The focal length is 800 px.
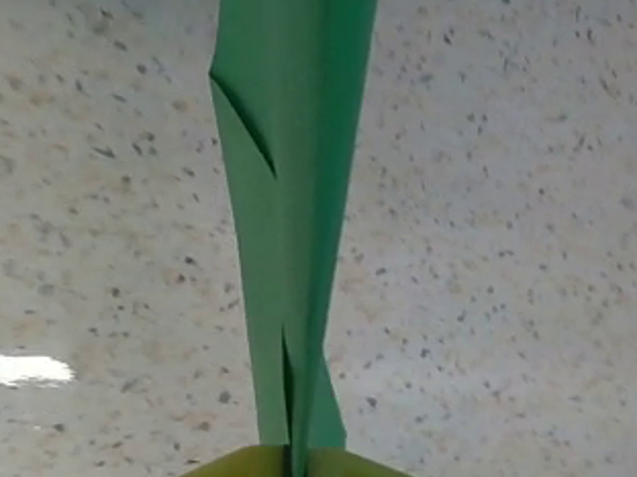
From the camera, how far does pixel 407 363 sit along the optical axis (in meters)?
0.26

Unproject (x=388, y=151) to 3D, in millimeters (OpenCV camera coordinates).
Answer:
(20, -25, 233)

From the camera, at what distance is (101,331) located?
8.34 inches

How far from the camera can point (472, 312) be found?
0.871ft

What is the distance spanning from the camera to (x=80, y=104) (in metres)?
0.19

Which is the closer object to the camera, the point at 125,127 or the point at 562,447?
the point at 125,127

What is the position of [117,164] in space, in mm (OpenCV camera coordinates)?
(-51, -19, 200)

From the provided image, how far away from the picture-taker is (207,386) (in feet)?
0.76

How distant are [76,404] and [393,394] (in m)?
0.10

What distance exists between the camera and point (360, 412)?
0.845 ft

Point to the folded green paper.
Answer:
[313,3]

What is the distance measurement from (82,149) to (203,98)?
1.31 inches

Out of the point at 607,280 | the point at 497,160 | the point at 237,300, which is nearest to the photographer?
the point at 237,300

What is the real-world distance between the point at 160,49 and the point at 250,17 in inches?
0.94

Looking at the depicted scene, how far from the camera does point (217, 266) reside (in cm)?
22.0

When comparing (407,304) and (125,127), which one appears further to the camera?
(407,304)

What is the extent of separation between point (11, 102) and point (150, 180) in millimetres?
39

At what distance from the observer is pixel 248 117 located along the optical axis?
0.675 feet
